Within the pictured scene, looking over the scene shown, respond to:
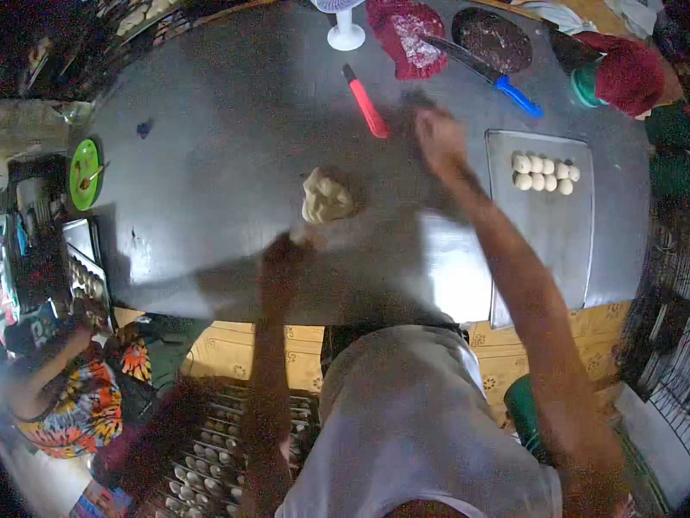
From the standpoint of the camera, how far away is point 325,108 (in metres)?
0.461

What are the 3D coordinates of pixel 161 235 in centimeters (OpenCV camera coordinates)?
(-47.3, -5.9, 56.3)

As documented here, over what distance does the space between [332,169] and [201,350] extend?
5.967 feet

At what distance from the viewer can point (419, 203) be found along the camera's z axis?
19.48 inches

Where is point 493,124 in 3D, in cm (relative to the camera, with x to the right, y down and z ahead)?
(30.3, -28.0, 43.3)

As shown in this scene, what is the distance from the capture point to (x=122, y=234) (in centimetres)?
57.2

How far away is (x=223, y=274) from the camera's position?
0.568 metres

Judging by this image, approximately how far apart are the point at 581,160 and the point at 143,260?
116.7cm

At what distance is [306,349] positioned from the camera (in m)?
1.564

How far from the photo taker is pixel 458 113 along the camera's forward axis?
441mm

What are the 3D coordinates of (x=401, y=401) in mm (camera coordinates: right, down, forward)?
(84, 218, 356)

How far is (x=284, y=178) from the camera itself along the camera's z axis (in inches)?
19.61

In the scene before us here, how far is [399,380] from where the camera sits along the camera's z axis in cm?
39.9

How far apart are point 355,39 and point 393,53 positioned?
0.087 m

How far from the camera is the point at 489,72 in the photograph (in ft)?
1.250
